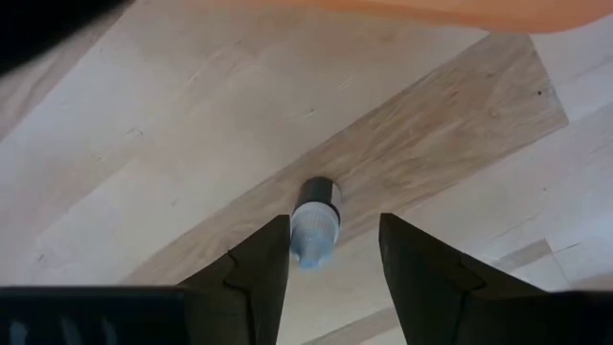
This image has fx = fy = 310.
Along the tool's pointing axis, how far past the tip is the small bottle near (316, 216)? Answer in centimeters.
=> 0.8 centimeters
